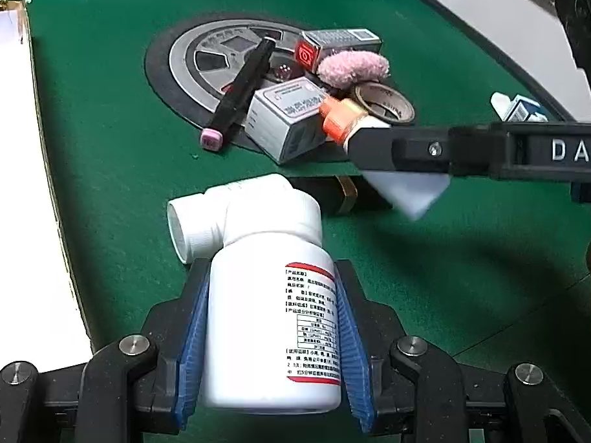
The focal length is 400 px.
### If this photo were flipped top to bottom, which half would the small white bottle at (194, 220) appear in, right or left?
left

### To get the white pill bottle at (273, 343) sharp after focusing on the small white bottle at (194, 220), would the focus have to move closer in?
yes

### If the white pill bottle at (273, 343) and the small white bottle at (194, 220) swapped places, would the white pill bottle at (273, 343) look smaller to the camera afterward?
yes

